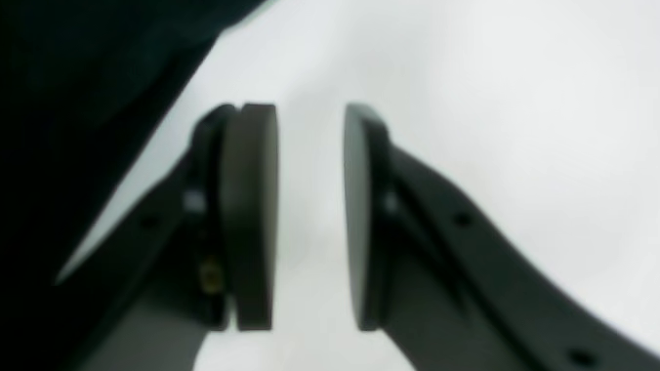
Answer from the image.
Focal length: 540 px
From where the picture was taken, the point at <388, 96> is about 19.9 centimetres away.
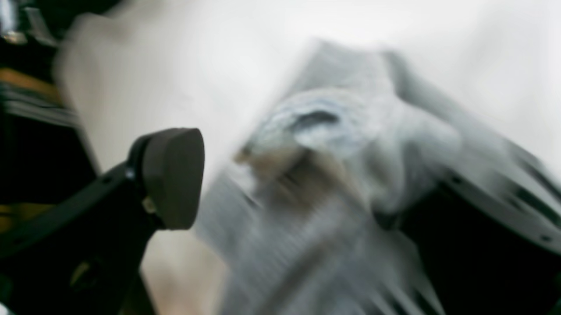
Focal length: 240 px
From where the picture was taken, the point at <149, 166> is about 6.8 centimetres away.
